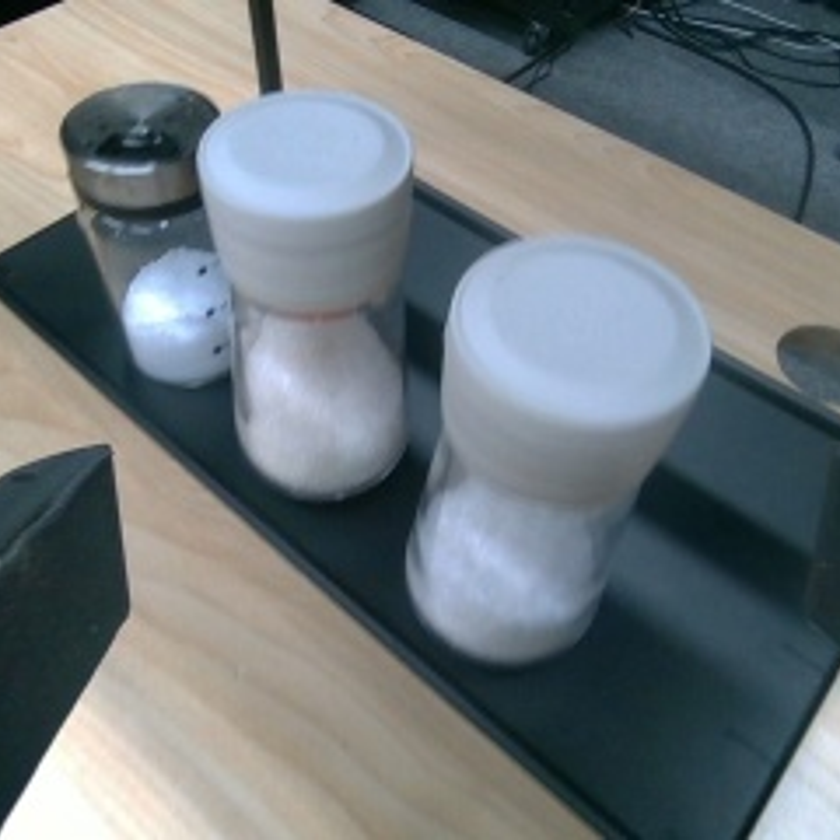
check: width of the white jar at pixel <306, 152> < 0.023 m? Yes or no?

No

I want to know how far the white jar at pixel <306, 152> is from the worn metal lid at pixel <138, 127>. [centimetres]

Approximately 8.9 cm

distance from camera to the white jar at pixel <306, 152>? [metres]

Approximately 0.195 m

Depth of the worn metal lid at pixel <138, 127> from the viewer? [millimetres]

Approximately 251 mm

